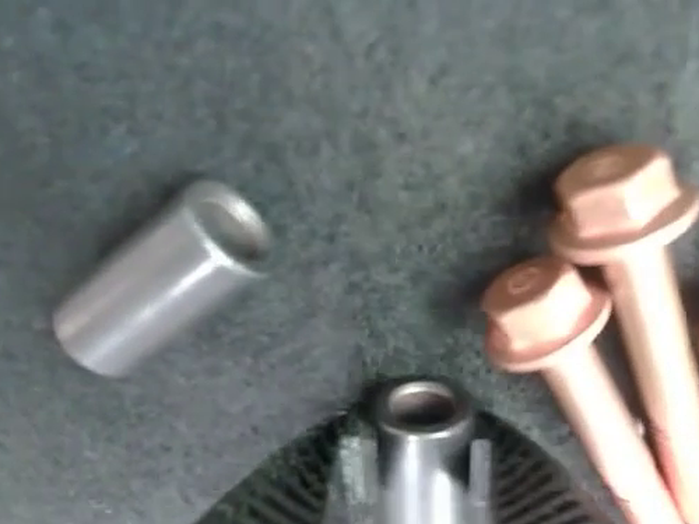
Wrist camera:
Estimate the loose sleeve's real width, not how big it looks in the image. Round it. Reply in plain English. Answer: The loose sleeve measures 2 cm across.
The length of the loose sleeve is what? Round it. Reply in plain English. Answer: The maximum extent of the loose sleeve is roughly 5 cm.
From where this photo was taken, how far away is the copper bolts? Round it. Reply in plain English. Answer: The copper bolts appears at a camera distance of 11 cm.
